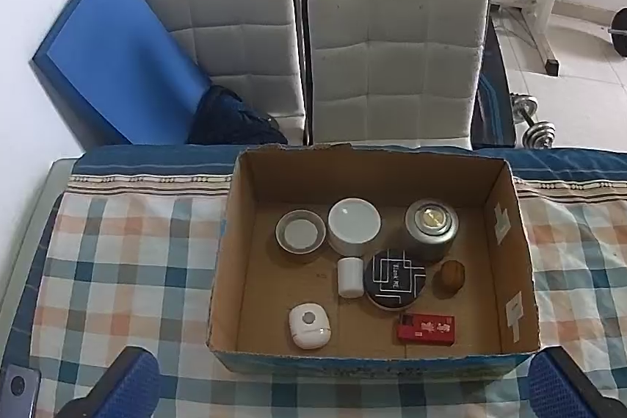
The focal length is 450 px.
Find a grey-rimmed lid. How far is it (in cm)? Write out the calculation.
Location: (300, 231)
Edge pixels: (275, 232), (326, 232)
Span in pixels = 326 - 275 = 51 px
Physical span ≈ 6.2 cm
Depth = focal length · physical span / span in pixels = 450 · 6.2 / 51 = 54.7 cm
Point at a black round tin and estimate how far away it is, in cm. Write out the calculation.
Location: (396, 278)
Edge pixels: (364, 278), (425, 282)
Span in pixels = √((425 - 364)² + (282 - 278)²) = 61 px
Physical span ≈ 7.2 cm
Depth = focal length · physical span / span in pixels = 450 · 7.2 / 61 = 53.1 cm
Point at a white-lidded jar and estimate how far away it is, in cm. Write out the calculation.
Location: (354, 222)
Edge pixels: (353, 197), (353, 256)
Span in pixels = 256 - 197 = 59 px
Physical span ≈ 7.3 cm
Depth = focal length · physical span / span in pixels = 450 · 7.3 / 59 = 55.7 cm
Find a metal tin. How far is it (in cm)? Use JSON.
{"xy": [429, 225], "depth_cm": 52.4}
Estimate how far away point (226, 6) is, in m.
0.897
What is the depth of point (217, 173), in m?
0.634
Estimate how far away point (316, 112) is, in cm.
100.1
